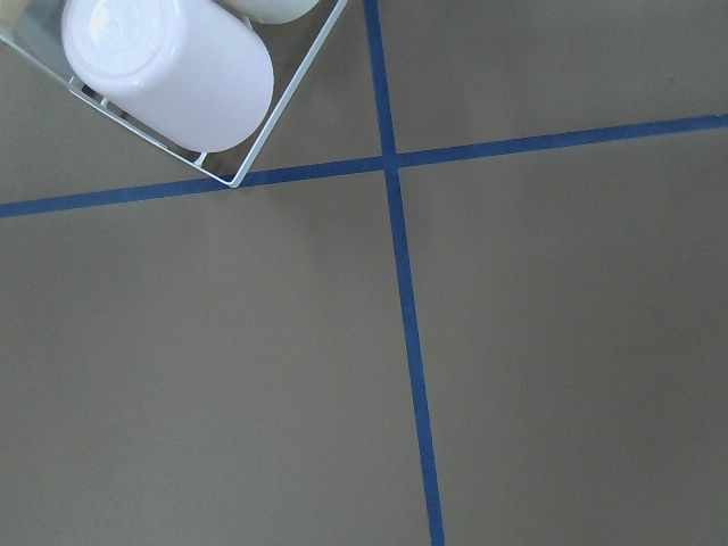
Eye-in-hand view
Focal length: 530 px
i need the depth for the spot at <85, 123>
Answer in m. 0.382 m
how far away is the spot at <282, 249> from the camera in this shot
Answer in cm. 38.1 cm
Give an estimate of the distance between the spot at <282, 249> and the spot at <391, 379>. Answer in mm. 122 mm
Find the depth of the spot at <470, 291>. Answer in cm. 38.0 cm
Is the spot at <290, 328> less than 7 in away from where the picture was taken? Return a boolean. False
